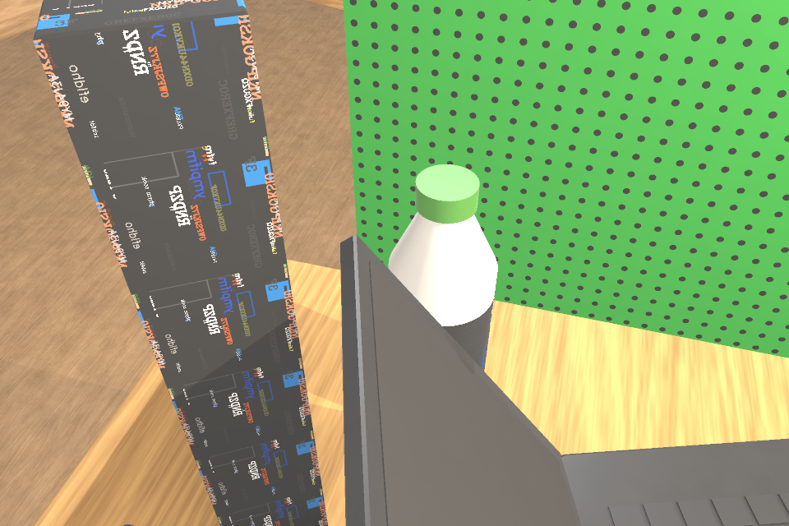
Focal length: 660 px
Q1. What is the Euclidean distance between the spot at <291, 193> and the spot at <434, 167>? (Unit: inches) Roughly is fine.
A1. approx. 68 inches

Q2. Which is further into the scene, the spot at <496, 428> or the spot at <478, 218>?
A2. the spot at <478, 218>

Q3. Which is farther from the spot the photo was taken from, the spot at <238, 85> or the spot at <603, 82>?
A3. the spot at <603, 82>

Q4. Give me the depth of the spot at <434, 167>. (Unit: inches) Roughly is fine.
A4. approx. 13 inches

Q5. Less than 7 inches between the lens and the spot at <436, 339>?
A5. nope

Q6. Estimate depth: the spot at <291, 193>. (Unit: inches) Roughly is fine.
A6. approx. 79 inches

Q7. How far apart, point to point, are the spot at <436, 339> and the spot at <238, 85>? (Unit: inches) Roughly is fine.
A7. approx. 6 inches

